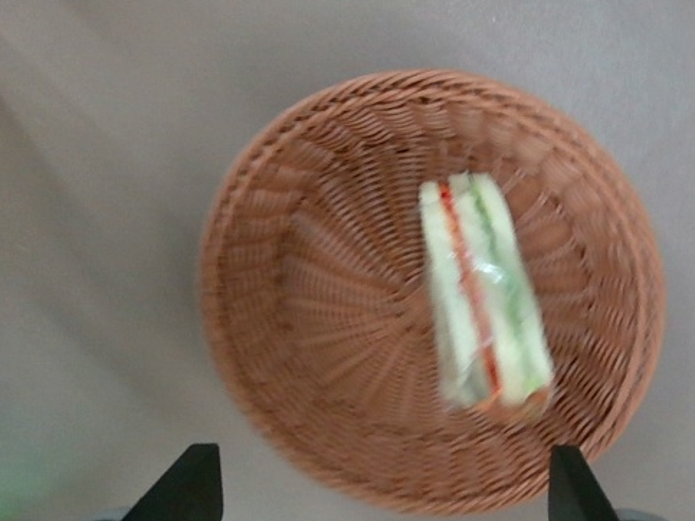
**Question:** Would the right arm have the shorter reach to the sandwich, if arms stood at the photo's left and right edges?
**Answer:** yes

**Question:** Of the right or left border of the picture, which does the sandwich sit nearer to?
**Answer:** right

